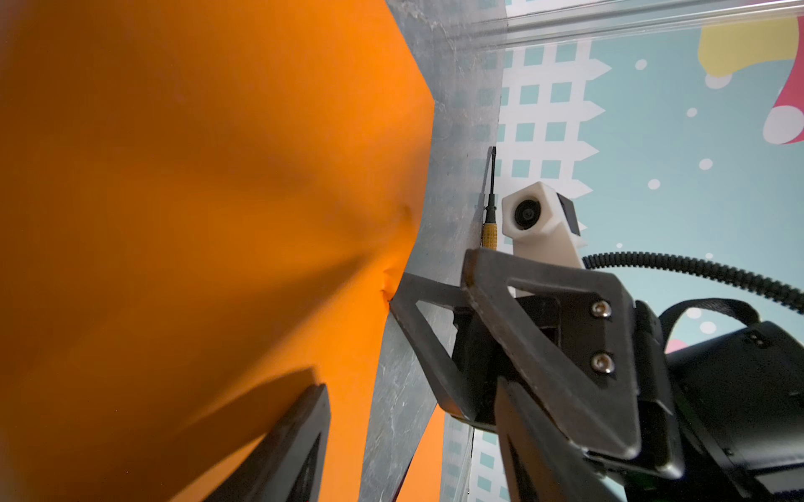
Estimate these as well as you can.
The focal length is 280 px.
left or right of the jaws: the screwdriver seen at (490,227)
Right
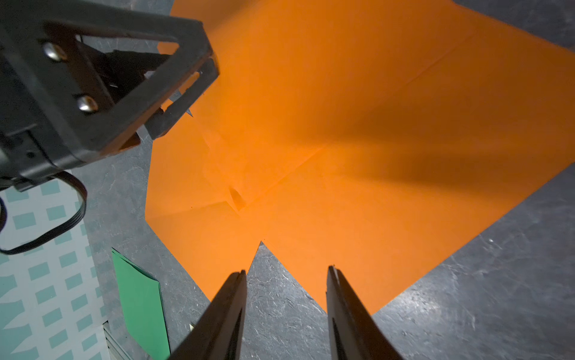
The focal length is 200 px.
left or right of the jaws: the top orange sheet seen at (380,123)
Right
